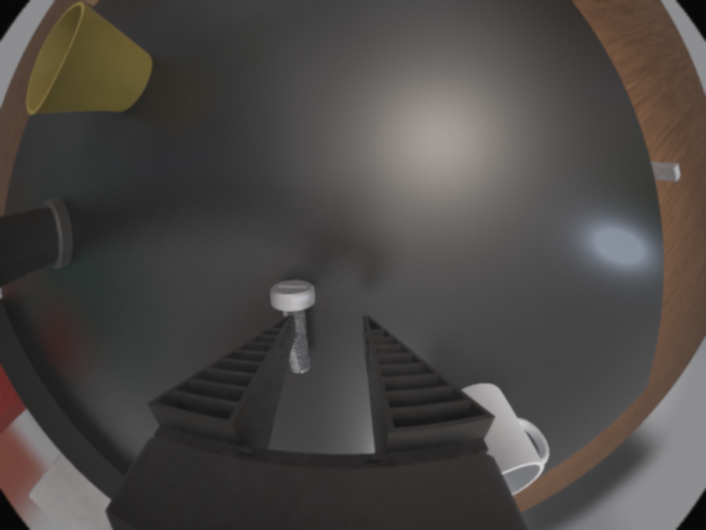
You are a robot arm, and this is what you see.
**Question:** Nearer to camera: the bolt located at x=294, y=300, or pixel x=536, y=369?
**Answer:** The bolt located at x=294, y=300.

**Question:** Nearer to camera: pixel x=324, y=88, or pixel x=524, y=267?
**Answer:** Pixel x=324, y=88.

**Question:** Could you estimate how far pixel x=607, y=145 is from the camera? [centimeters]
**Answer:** 14.3 cm.

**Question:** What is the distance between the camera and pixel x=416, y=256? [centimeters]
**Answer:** 17.9 cm.

